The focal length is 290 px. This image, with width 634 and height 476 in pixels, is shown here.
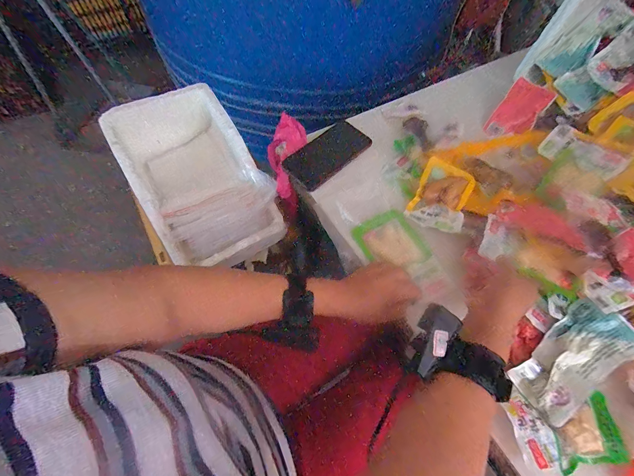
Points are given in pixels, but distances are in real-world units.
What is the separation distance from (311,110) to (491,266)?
65.2 centimetres

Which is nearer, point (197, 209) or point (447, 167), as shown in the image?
point (447, 167)

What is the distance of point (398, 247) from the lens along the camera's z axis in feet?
1.396

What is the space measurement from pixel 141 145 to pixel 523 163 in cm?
72.4

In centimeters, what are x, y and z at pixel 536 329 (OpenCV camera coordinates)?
(29.0, 12.1, 38.6)

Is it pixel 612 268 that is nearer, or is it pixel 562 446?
pixel 562 446

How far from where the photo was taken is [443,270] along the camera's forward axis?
0.402m

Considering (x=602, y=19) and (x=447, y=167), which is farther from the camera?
(x=602, y=19)

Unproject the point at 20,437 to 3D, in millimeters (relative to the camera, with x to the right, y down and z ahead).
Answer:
(-147, 99, 145)

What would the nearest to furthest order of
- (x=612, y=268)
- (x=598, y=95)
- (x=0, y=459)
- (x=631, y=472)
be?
1. (x=0, y=459)
2. (x=631, y=472)
3. (x=612, y=268)
4. (x=598, y=95)

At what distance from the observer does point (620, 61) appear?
19.58 inches

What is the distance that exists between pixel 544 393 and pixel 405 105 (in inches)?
19.85

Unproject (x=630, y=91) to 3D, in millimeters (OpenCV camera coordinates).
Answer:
(520, -243, 483)

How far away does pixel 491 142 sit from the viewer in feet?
1.735

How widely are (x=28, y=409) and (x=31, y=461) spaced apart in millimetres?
24

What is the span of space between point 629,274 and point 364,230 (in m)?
0.343

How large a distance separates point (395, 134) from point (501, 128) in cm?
21.0

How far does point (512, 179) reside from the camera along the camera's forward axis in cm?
47.3

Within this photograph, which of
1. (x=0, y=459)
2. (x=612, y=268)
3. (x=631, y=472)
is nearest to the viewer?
(x=0, y=459)

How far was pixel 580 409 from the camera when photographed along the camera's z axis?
334 mm

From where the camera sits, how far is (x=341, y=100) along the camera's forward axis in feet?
2.706

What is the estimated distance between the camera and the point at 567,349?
35.4 cm

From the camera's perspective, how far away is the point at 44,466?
14.6 cm
